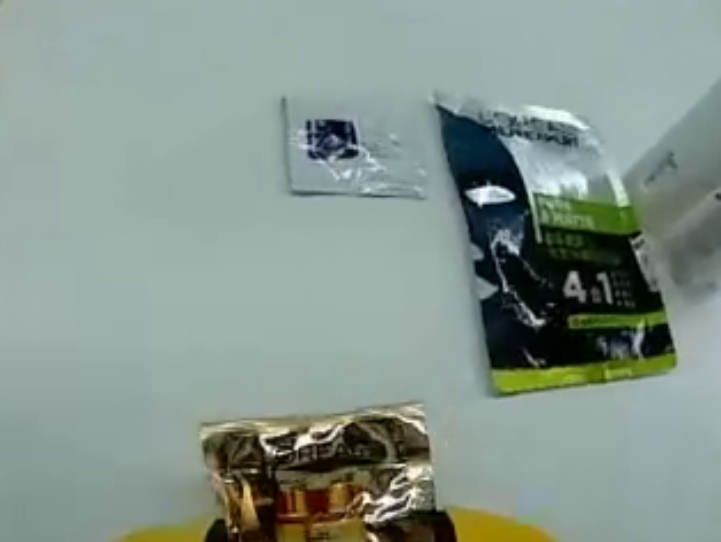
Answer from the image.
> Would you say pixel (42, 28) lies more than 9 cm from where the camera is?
Yes
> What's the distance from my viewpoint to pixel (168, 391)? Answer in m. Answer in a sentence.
The z-distance from the camera to pixel (168, 391) is 0.154 m.
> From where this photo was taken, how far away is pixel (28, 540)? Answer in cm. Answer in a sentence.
Measured from the camera, pixel (28, 540) is 11.8 cm away.
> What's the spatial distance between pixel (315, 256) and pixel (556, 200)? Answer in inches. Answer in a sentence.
The Euclidean distance from pixel (315, 256) to pixel (556, 200) measures 5.1 in.
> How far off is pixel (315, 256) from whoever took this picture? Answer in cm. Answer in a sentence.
Looking through the camera, pixel (315, 256) is about 19.0 cm away.
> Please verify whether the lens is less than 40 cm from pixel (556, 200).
Yes
